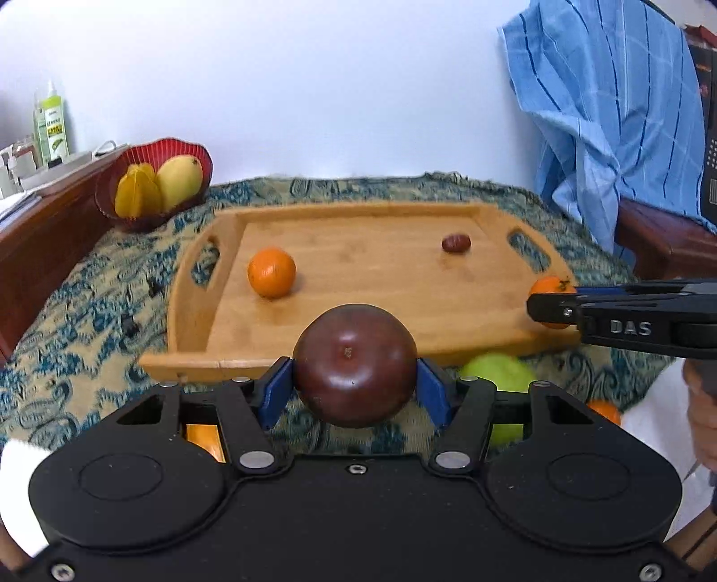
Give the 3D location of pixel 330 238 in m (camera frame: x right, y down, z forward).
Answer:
(-0.029, -0.049, 0.371)

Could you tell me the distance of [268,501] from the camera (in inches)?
1.91

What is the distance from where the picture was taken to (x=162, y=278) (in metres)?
0.317

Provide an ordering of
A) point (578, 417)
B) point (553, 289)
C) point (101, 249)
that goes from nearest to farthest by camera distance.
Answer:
point (578, 417) < point (553, 289) < point (101, 249)

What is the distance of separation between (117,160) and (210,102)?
239mm

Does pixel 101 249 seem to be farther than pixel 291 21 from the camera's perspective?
No

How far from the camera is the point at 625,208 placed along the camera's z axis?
1.706 feet

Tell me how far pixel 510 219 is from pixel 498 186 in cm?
27.4

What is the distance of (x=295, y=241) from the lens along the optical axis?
0.367 m

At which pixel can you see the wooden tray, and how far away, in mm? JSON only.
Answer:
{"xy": [366, 268], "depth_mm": 323}

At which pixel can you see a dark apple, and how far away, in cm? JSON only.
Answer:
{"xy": [354, 365], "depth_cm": 13.4}

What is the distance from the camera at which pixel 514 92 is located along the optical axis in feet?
2.050

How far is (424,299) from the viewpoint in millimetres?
288

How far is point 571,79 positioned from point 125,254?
0.904 metres

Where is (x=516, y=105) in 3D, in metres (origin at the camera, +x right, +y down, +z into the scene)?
(0.388, -0.430, 0.664)

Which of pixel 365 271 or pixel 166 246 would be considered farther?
pixel 166 246

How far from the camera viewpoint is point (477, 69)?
61.3 centimetres

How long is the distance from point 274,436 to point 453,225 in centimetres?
32.7

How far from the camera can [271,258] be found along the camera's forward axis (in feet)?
0.892
